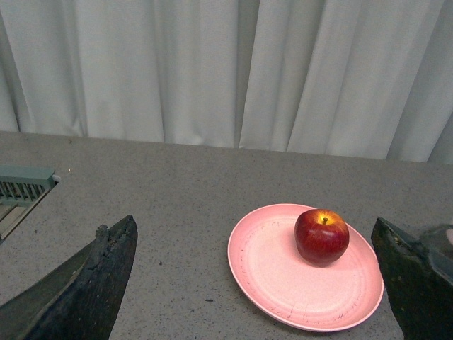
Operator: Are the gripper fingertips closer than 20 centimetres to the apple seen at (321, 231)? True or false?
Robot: False
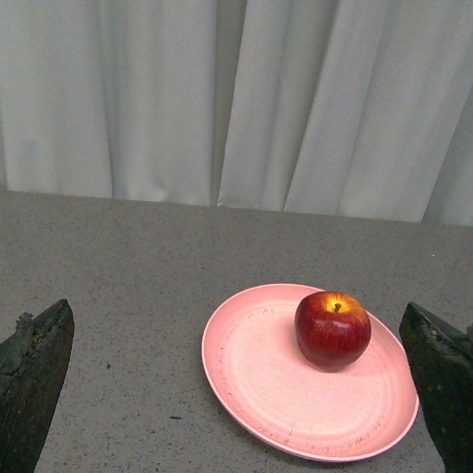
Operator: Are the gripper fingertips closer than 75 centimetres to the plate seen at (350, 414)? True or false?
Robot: True
